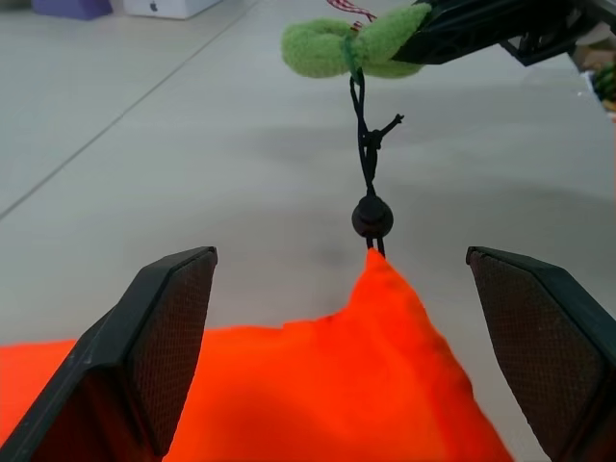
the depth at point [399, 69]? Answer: Looks like 19.7 centimeters.
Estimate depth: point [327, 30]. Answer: 19.0 centimeters from the camera.
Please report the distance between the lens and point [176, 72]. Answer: 37.3 centimeters or so.
